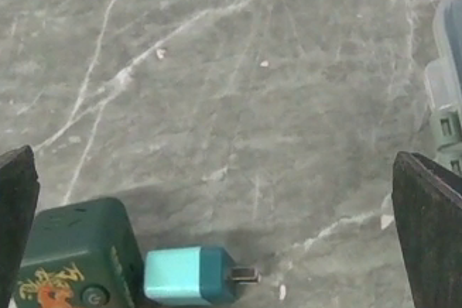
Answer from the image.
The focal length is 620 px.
Picture this frame reflected across its horizontal center line. On which side of the plug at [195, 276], left or right, does the dark green socket cube at [79, 286] land? -> left
Exchanging the dark green socket cube at [79, 286] with the plug, does the plug travel toward the image's right or left side? -> left
